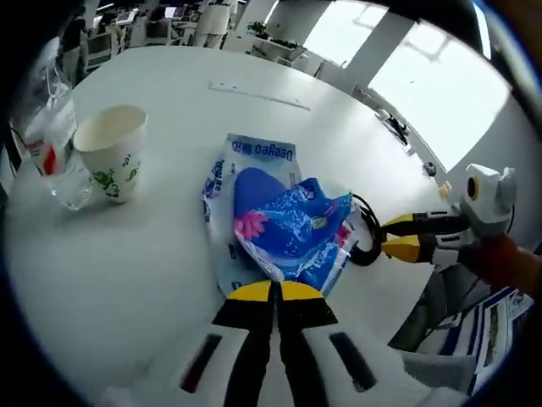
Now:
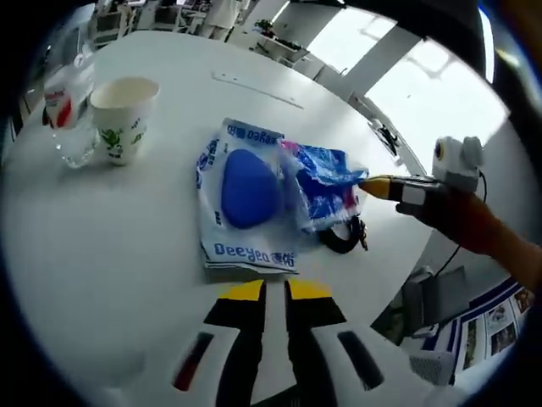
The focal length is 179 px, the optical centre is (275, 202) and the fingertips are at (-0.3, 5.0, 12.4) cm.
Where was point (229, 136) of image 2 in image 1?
[235, 154]
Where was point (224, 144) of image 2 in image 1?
[231, 164]
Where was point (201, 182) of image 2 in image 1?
[210, 213]
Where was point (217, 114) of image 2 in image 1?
[218, 129]
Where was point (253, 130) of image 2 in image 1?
[261, 143]
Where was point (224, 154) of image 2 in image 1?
[232, 175]
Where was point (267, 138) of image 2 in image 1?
[276, 151]
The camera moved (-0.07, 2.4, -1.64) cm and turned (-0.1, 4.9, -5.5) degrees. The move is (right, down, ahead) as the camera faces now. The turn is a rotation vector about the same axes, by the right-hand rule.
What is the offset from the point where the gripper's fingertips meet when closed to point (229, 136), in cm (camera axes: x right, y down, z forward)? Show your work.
Same point in image 1: (235, 154)
Lens distortion: too large to triangulate
Depth by eye: about 23.7 cm
Right of the camera: about -6.5 cm
Down from the camera: about -9.3 cm
From the fingertips = (right, down, depth) - fingertips = (-6.5, -9.3, 23.7) - (-0.3, 5.0, 12.4) = (-6.2, -14.3, 11.3) cm
Between the fingers? no
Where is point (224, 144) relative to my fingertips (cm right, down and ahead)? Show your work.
Same point in image 1: (231, 164)
Lens distortion: too large to triangulate
Depth by eye: about 22.7 cm
Right of the camera: about -6.9 cm
Down from the camera: about -7.8 cm
From the fingertips = (right, down, depth) - fingertips = (-6.9, -7.8, 22.7) - (-0.3, 5.0, 12.4) = (-6.6, -12.8, 10.3) cm
Between the fingers? no
